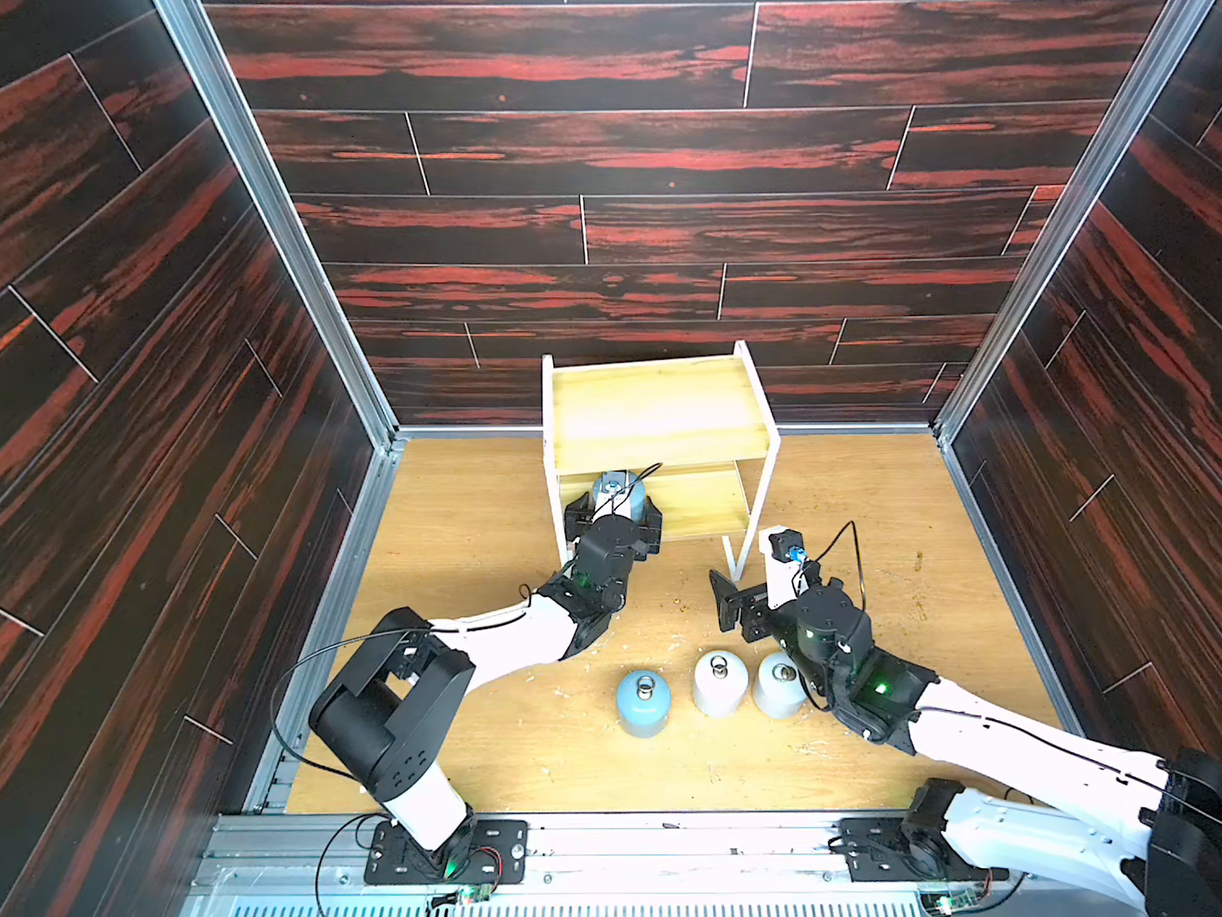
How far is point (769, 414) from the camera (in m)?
0.756
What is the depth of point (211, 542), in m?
0.760
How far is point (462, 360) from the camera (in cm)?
111.0
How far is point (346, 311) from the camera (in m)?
1.039
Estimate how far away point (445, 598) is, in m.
0.983
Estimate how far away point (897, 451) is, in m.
1.206
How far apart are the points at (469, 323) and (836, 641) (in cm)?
82.3
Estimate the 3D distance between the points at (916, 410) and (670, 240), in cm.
66.8
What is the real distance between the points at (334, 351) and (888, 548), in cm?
106.2
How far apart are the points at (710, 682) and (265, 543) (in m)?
0.691
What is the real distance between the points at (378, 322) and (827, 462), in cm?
88.7
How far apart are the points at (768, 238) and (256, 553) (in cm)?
90.9
